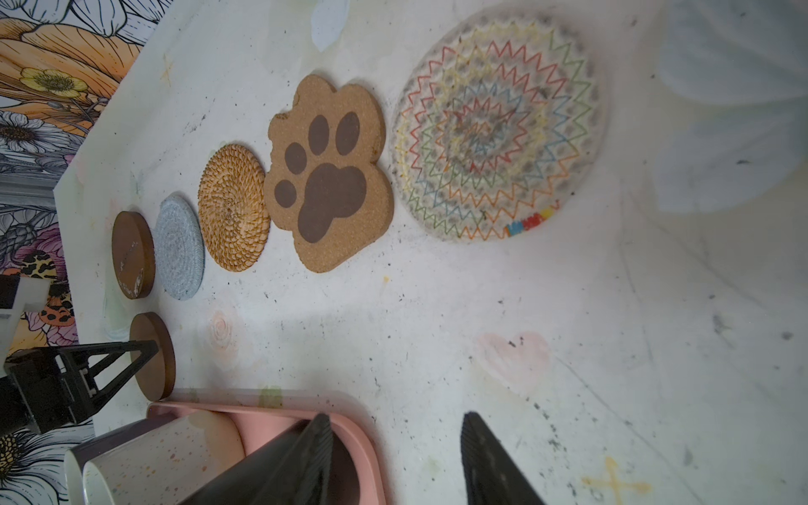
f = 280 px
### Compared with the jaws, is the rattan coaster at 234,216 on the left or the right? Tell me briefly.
Left, judging by the image.

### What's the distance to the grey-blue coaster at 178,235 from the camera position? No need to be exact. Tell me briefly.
Close to 31cm.

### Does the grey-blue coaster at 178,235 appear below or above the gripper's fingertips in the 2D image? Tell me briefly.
The grey-blue coaster at 178,235 appears above the gripper's fingertips in the 2D image.

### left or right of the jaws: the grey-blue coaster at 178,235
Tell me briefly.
Left for the grey-blue coaster at 178,235.

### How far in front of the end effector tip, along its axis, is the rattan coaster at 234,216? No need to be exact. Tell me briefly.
The rattan coaster at 234,216: 19cm.

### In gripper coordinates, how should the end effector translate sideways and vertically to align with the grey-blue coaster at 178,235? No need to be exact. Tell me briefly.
The gripper should go 23cm left and 2cm down.

